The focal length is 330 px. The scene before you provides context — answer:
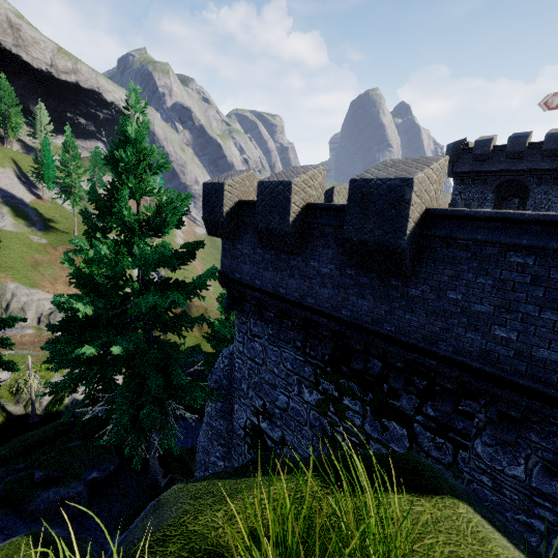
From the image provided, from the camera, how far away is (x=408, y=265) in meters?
6.22

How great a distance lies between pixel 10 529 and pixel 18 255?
43852 millimetres

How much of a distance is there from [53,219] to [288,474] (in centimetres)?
6457

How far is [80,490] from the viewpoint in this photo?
34.2ft

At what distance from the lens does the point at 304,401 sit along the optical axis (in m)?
9.83

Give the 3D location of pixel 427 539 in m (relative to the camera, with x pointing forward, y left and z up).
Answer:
(2.85, -1.23, -2.18)

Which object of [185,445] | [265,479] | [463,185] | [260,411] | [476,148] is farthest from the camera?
[463,185]

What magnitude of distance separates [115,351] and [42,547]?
377 centimetres

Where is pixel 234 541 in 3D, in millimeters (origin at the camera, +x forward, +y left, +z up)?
(2755, 377, -2176)

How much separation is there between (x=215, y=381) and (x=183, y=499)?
34.6ft

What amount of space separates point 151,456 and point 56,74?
82.4 meters

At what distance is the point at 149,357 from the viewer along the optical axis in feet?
31.0

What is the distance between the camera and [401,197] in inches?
234

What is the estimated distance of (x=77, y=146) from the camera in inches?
1939

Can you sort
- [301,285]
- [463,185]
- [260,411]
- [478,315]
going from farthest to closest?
1. [463,185]
2. [260,411]
3. [301,285]
4. [478,315]

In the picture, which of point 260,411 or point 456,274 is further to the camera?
point 260,411

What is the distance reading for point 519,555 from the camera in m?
2.94

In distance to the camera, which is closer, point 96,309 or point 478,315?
point 478,315

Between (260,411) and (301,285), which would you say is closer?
(301,285)

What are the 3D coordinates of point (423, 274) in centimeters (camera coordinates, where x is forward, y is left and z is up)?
(632, -269, 8)

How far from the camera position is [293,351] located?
9.98m

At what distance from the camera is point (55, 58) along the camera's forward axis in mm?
65714

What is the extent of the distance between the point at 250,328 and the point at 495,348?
24.7 ft
